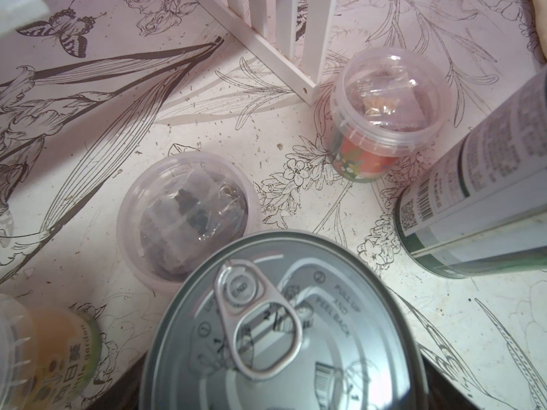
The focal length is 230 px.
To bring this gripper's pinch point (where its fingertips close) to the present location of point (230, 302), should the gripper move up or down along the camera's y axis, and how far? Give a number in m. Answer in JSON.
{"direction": "up", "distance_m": 0.022}

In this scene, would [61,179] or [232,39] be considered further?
[232,39]

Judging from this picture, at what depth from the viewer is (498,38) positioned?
9.18 inches

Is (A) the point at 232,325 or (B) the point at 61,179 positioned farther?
(B) the point at 61,179

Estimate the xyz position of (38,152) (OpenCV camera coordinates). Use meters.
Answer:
(-0.199, -0.042, 0.206)

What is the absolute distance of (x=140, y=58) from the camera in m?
0.239

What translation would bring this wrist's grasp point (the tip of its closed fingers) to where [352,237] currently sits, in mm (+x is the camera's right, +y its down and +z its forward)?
(55, -26, 75)

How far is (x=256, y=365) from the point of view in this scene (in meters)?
0.064

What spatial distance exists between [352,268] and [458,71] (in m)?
0.263

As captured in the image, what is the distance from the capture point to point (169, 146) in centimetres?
20.3

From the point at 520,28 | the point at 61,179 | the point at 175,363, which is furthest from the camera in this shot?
the point at 520,28

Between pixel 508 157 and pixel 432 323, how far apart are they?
4.53 inches

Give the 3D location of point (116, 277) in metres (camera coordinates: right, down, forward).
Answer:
(-0.110, 0.048, 0.170)

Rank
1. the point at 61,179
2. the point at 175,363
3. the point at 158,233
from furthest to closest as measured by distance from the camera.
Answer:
the point at 61,179
the point at 158,233
the point at 175,363

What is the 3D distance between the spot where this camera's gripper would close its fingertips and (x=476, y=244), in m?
0.101

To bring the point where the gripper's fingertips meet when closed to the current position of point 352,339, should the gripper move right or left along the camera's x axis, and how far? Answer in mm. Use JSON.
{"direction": "right", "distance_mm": 17}

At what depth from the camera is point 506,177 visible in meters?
0.084

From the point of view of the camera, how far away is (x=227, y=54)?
0.237 m

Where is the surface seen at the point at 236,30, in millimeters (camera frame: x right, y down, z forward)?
(-38, -167, 234)

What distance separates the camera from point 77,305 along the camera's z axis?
6.49 inches

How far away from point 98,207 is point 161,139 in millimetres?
70

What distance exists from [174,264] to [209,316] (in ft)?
0.162

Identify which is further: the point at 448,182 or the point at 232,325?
the point at 448,182

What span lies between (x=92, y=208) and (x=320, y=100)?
21.0cm

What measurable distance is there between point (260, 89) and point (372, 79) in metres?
0.113

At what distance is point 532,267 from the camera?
0.098m

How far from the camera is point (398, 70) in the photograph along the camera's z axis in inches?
5.60
